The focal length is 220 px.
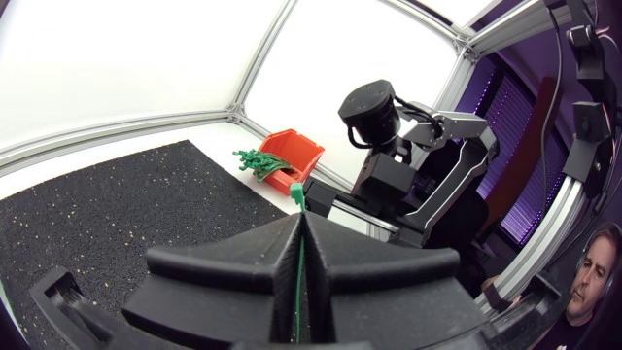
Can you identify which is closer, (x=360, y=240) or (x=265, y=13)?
(x=360, y=240)

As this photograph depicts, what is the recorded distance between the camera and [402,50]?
0.691 meters

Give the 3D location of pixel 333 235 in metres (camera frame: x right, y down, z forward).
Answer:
(0.010, 0.024, 0.066)

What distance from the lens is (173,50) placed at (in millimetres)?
480

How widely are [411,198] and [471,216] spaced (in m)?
0.471

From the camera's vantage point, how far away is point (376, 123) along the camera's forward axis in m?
0.225

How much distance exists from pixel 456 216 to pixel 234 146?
1.358m

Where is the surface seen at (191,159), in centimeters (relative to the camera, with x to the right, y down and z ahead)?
(-27.9, 0.3, 51.2)

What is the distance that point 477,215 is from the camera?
3.592 ft

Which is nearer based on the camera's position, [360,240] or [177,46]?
[360,240]

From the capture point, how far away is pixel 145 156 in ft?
1.375

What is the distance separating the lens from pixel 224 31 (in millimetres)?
612

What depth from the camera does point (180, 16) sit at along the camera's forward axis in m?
0.422

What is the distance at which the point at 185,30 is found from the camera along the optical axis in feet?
1.545

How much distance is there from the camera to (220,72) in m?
0.722

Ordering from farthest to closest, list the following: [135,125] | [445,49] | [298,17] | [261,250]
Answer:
[298,17] → [445,49] → [135,125] → [261,250]

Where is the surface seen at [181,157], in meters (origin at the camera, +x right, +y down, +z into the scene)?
(-0.301, -0.002, 0.493)

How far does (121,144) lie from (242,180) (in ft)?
1.124

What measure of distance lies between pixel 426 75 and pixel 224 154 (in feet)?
2.498

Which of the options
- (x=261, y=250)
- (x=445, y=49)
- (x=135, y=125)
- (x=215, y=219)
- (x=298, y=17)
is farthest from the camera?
(x=298, y=17)

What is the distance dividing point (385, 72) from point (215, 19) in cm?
61.5

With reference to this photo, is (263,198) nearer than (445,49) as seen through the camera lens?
Yes
